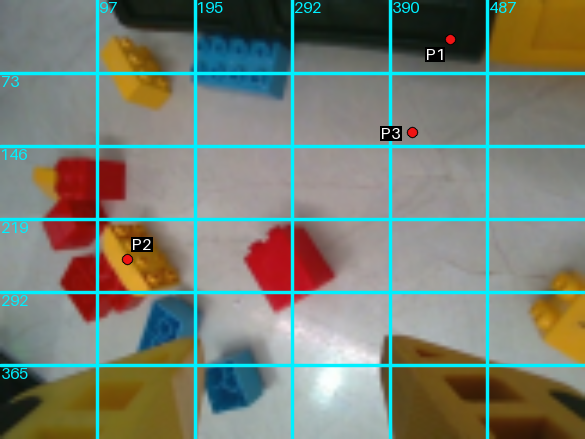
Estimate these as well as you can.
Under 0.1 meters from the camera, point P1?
no
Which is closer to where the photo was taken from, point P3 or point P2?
point P3
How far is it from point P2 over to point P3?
0.211 meters
